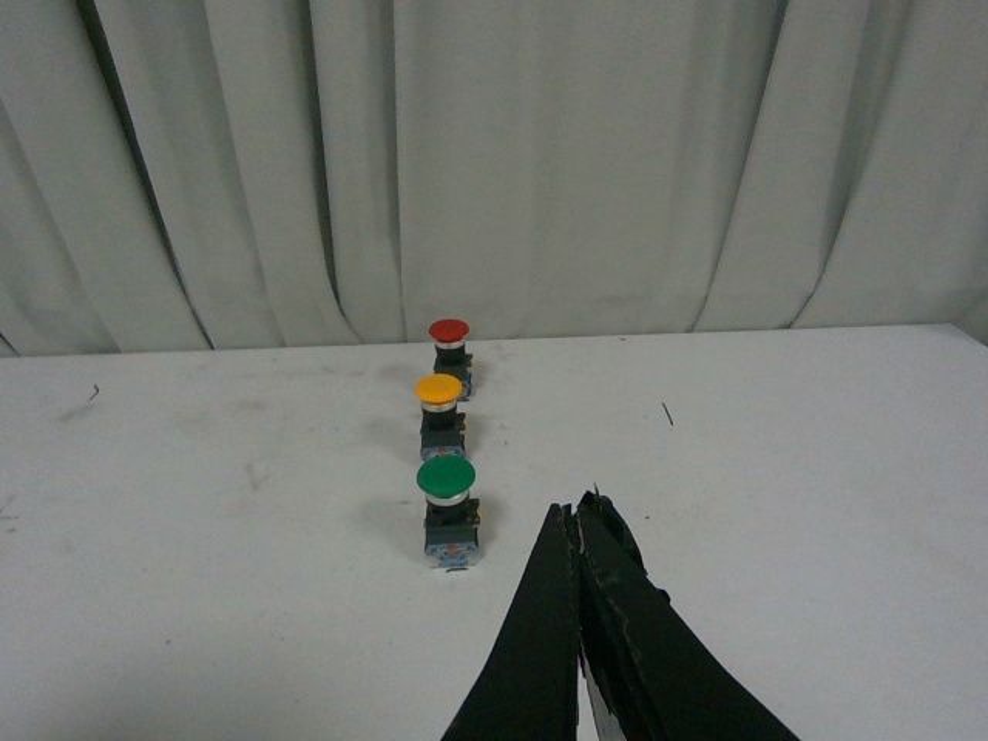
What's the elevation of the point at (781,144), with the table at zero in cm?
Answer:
22.1 cm.
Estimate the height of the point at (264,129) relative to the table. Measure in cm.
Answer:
24.9 cm.
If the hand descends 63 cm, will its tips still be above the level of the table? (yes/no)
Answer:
No.
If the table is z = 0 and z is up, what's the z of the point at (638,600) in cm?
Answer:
27.7 cm.
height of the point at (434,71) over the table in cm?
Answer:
29.1 cm.
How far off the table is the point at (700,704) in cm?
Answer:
28.1 cm.
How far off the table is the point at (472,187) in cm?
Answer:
18.6 cm.
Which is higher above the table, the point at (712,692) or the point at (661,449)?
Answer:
The point at (712,692).
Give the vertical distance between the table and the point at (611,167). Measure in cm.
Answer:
20.1 cm.
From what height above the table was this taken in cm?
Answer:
34.0 cm.
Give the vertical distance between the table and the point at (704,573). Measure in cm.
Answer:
0.0 cm.
